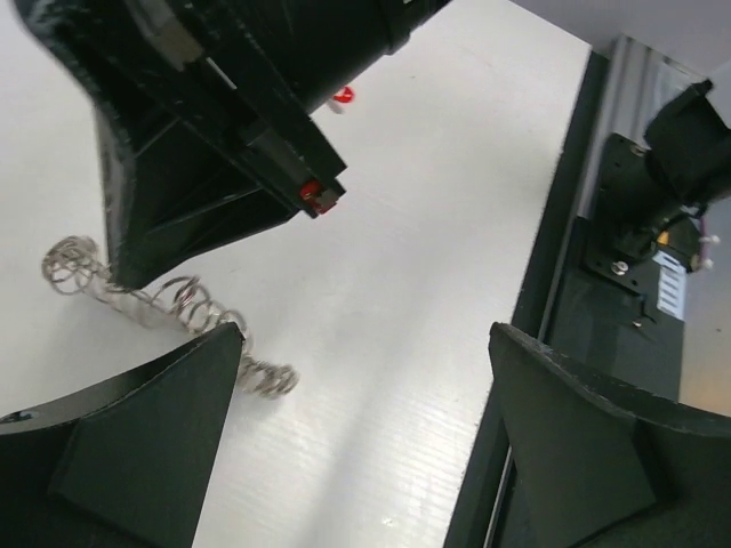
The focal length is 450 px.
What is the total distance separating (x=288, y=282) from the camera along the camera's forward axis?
355 millimetres

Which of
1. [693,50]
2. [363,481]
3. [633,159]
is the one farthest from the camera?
[693,50]

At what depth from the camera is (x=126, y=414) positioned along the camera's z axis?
81 mm

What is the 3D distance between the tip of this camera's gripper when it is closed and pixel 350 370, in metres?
0.20

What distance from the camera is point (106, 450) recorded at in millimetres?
75

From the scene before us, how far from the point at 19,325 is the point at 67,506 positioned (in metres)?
0.30

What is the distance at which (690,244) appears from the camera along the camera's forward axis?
481 mm

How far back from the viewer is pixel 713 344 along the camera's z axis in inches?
17.06

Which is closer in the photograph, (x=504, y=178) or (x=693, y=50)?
(x=504, y=178)

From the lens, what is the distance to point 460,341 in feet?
1.22

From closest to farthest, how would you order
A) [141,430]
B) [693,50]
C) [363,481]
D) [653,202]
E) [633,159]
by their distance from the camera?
[141,430] → [363,481] → [653,202] → [633,159] → [693,50]

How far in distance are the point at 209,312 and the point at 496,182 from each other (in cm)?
30.1

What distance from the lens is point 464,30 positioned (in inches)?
21.20

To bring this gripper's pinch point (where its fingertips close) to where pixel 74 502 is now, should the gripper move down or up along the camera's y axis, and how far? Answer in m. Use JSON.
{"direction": "down", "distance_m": 0.017}

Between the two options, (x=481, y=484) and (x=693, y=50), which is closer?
(x=481, y=484)

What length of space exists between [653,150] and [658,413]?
401 millimetres

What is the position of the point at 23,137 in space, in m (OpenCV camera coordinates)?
(-0.273, -0.114, 0.351)

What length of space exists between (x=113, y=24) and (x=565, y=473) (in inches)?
5.16

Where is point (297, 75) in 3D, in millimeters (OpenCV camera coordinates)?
(-19, -55, 120)

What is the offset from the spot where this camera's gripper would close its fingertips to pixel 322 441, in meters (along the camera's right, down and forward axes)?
(-0.030, 0.095, 0.165)

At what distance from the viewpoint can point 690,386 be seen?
40.6 cm

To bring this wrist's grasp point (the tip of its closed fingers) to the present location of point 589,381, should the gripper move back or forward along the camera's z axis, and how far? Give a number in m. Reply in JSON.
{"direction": "back", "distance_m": 0.056}

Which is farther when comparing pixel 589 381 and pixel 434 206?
pixel 434 206

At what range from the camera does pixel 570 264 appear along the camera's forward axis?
1.408 ft

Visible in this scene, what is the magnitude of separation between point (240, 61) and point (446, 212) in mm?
336

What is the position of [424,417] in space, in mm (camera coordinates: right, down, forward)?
(42, 103, 339)

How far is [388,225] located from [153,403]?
32.3cm
